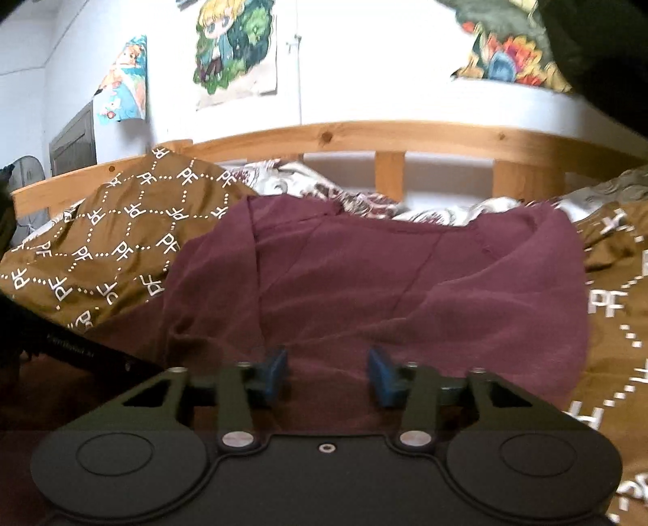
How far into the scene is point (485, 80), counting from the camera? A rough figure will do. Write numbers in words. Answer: thirty-nine centimetres
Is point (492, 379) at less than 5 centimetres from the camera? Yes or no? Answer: no
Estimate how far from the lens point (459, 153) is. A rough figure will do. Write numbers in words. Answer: forty-one centimetres
